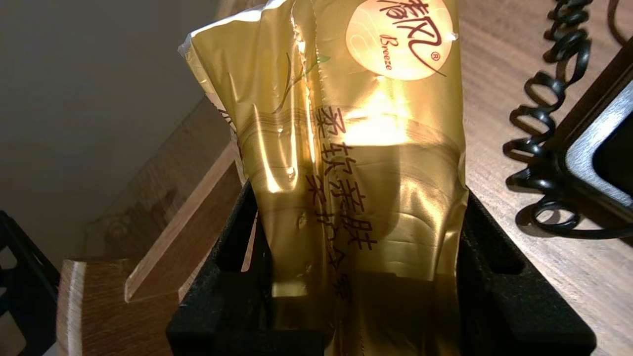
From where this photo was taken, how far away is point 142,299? Point 142,299 sits about 27.0 cm away.
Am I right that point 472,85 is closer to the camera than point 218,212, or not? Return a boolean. true
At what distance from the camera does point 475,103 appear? Somewhere near 18.1 cm.
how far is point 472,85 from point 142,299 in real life They're about 30.3 cm apart.
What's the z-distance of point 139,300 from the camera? Roughly 26.6 cm from the viewpoint.
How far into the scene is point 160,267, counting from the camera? I'd say 26.3 cm.
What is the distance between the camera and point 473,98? I'd estimate 18.1 cm.
